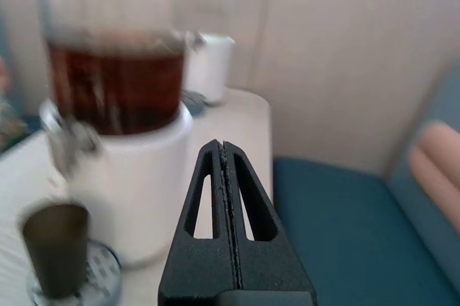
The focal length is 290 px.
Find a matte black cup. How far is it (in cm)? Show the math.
Pixel: (54, 227)
Edge pixels: (55, 204), (55, 298)
Apparent size = 298 − 204 = 94 px
Physical size ≈ 12.0 cm
Distance = focal length × physical size ÷ apparent size = 290 × 12.0 ÷ 94 = 37.0 cm
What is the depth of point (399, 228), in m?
1.052
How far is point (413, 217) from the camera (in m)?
1.093
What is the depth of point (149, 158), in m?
0.369
